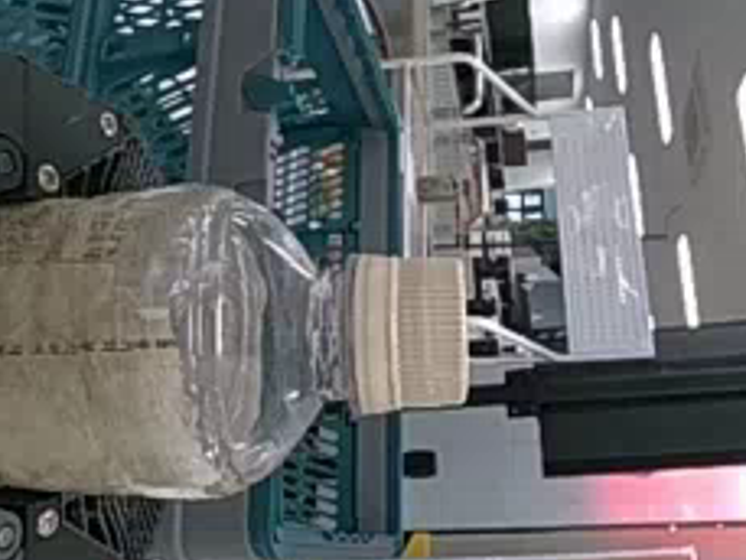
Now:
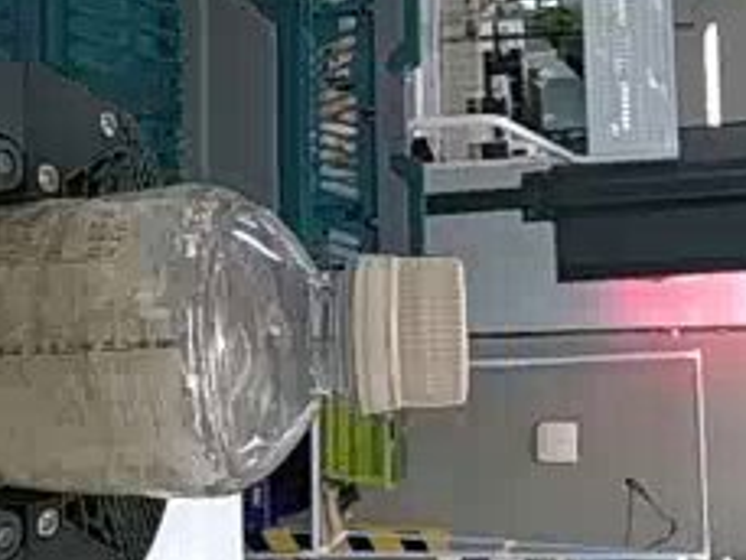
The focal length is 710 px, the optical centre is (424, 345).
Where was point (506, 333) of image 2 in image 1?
[493, 529]
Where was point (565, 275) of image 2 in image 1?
[550, 469]
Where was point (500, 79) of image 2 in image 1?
[489, 282]
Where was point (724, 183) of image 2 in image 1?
[700, 381]
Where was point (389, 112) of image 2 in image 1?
hidden
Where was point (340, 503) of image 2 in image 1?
out of view
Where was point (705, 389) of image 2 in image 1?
out of view
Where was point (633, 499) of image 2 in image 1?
out of view
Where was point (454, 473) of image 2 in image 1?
out of view
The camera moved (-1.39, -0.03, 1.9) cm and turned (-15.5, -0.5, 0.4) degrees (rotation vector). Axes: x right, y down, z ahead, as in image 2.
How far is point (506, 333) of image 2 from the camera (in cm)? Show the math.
In image 1: (493, 529)
Lens distortion: small
Without the rotation = (493, 529) rotated by (15.5, 0.5, -0.4) degrees = (498, 333)
Shift in x = 498 − 506 = -8 px, too small to triangulate
Depth ≈ 234.4 cm
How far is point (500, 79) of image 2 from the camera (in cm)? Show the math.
In image 1: (489, 282)
Lens distortion: small
Without the rotation = (489, 282) rotated by (15.5, 0.5, -0.4) degrees = (498, 78)
Shift in x = 498 − 500 = -2 px, too small to triangulate
Depth ≈ 897.2 cm
